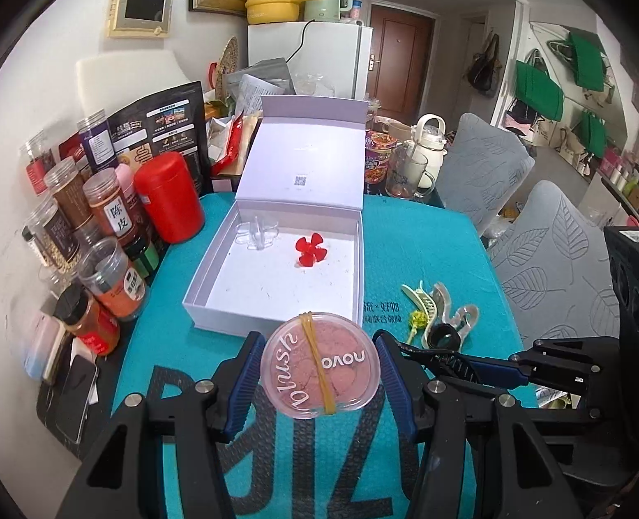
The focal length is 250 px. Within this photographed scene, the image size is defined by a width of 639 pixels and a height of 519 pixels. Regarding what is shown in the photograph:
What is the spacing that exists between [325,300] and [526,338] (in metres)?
0.432

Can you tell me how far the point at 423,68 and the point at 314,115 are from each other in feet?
12.263

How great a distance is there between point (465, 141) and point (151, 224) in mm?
1033

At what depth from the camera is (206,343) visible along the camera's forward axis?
30.0 centimetres

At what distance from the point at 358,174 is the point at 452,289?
260 mm

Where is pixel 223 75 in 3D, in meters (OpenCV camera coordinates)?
(-0.269, -0.529, 0.539)

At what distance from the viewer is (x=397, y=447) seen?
8.70 inches

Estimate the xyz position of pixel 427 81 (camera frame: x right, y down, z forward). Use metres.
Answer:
(1.559, -2.597, 2.736)

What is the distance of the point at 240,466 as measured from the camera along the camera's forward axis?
7.74 inches

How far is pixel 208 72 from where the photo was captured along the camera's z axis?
2.175 feet

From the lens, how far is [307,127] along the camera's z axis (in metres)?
0.470

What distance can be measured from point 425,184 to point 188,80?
68.6 cm

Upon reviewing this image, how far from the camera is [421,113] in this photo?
3.108m

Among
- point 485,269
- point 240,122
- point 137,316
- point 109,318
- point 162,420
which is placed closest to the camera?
point 162,420

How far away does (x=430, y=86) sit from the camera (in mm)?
2728

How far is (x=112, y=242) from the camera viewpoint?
0.278 m

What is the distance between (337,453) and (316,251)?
28.8 cm

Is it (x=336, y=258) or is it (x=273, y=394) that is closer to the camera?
(x=273, y=394)

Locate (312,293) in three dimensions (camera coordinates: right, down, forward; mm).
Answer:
(-10, 50, 363)

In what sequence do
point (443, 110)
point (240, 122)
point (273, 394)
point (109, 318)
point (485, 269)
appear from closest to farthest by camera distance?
point (273, 394), point (109, 318), point (485, 269), point (240, 122), point (443, 110)

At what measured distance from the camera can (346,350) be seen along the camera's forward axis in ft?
0.362

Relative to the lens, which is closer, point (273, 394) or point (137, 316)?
point (273, 394)

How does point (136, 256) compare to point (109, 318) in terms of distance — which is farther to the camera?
point (136, 256)
